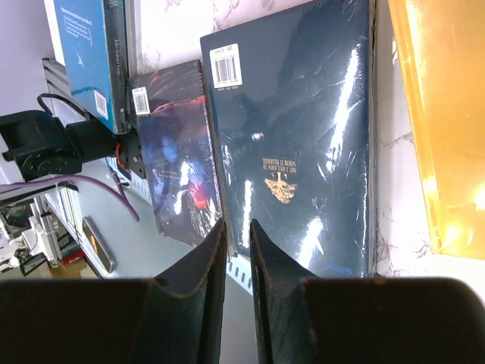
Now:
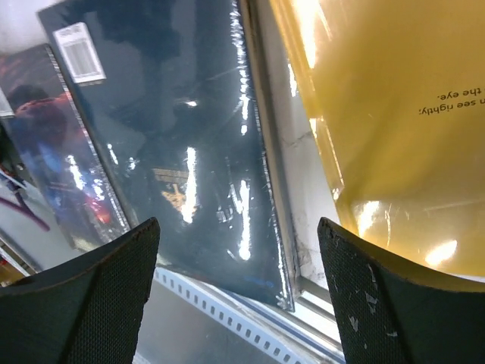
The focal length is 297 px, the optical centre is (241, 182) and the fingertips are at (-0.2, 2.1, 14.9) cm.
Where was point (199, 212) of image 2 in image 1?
[295, 199]
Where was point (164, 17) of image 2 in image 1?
[304, 39]
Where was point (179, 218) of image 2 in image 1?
[275, 204]
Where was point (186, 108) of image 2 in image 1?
[306, 107]
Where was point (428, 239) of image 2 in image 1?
out of view
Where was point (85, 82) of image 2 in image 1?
[223, 87]
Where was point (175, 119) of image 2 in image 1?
[294, 116]
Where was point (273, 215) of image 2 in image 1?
[365, 202]
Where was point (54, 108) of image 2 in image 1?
[187, 108]
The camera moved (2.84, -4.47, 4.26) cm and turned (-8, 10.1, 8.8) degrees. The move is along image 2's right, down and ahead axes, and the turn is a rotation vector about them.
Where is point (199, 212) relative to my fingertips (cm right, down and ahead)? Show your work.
Match in image 1: (295, 199)
Lens distortion: small
Without the rotation = (295, 199) rotated by (8, -10.1, -8.8) degrees = (241, 153)
Parallax in y = 153 - 212 = -59 px
Pixels from centre = 153 - 182 = -29 px
Depth = (focal length * move down - pixels from centre * move ahead) / parallax = (297 * (-4.47) - (-29) * 4.26) / (-59) = (-1327.59 - (-123.54)) / (-59) = -1204.05 / (-59) = 20.4 cm
Right of the camera = (x - centre x) * depth / focal length = (199 - 241) * 20.4 / 297 = -2.9 cm
Down from the camera = (y - centre y) * depth / focal length = (212 - 182) * 20.4 / 297 = 2.1 cm
Offset = (right, down, depth) - fingertips = (-2.9, 2.1, 20.4) - (-0.2, 2.1, 14.9) = (-2.7, 0.0, 5.5) cm
Between the fingers? no
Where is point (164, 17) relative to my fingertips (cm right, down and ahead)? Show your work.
Match in image 1: (304, 39)
Lens distortion: small
Without the rotation = (304, 39) rotated by (8, -10.1, -8.8) degrees = (227, -18)
Parallax in x = 227 - 164 = 63 px
Pixels from centre = 227 - 241 = -14 px
Depth = (focal length * move right - pixels from centre * move ahead) / parallax = (297 * 2.84 - (-14) * 4.26) / 63 = (843.48 - (-59.64)) / 63 = 903.12 / 63 = 14.3 cm
Right of the camera = (x - centre x) * depth / focal length = (164 - 241) * 14.3 / 297 = -3.7 cm
Down from the camera = (y - centre y) * depth / focal length = (17 - 182) * 14.3 / 297 = -7.9 cm
Offset = (right, down, depth) - fingertips = (-3.7, -7.9, 14.3) - (-0.2, 2.1, 14.9) = (-3.5, -10.0, -0.6) cm
Between the fingers? no
